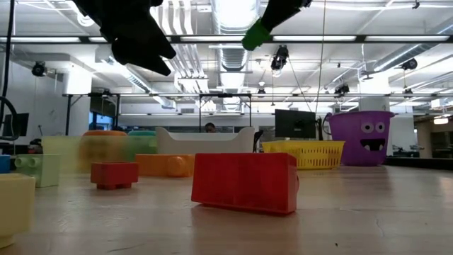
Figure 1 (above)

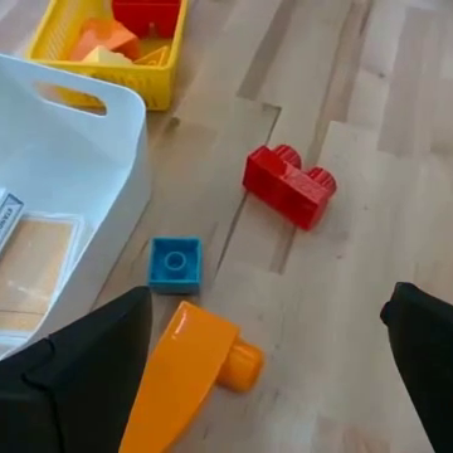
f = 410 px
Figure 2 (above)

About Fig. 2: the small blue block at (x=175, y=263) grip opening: 1.3 inches
